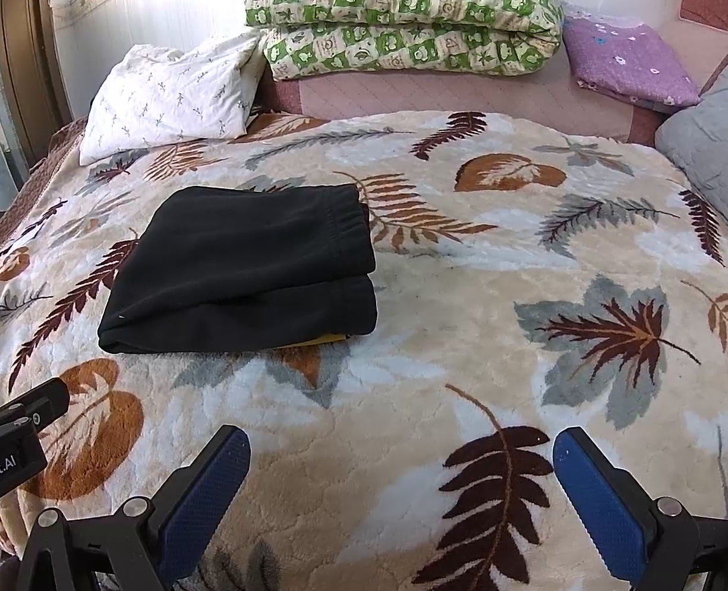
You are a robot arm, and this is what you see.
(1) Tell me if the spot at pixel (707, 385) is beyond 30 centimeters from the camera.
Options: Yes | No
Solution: No
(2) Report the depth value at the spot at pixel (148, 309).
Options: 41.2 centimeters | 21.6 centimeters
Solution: 21.6 centimeters
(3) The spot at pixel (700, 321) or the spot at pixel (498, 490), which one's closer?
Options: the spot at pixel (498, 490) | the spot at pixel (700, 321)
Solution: the spot at pixel (498, 490)
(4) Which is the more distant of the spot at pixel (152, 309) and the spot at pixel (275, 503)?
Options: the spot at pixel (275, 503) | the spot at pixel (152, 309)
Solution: the spot at pixel (152, 309)
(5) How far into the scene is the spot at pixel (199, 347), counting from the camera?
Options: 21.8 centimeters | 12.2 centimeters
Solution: 21.8 centimeters
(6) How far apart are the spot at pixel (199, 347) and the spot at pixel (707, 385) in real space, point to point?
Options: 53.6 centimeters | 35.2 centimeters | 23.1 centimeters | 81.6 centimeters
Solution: 35.2 centimeters
